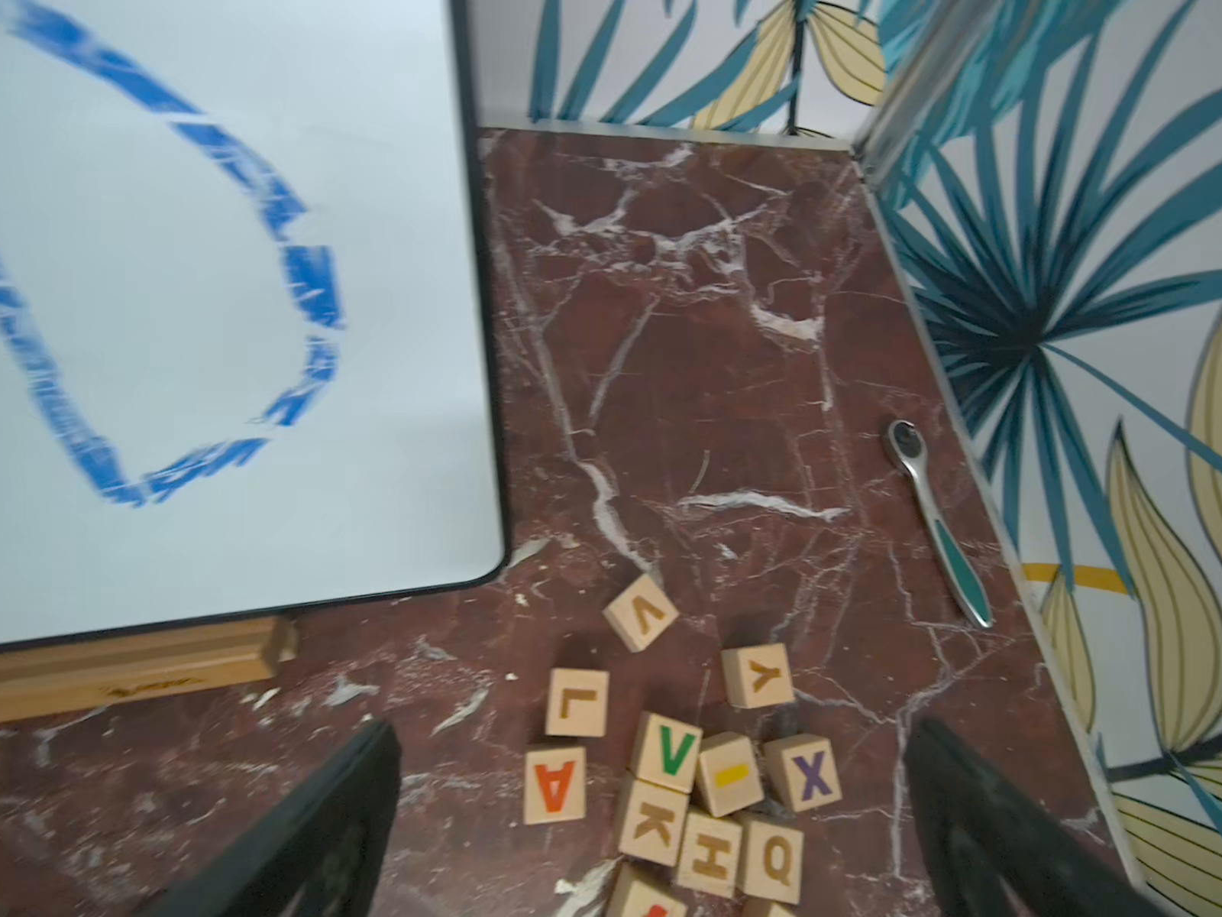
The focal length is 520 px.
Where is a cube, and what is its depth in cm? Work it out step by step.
Location: (726, 778)
Endpoints: (695, 782), (756, 763)
Size in pixels = sqrt((756 - 695)^2 + (782 - 763)^2) = 64 px
True size: about 3.4 cm
Depth = focal length * true size / size in pixels = 520 * 3.4 / 64 = 27.6 cm
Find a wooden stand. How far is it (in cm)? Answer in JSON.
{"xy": [75, 676], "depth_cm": 21.1}
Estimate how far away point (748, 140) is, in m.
0.51
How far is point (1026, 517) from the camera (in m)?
0.45
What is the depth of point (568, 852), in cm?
27.5
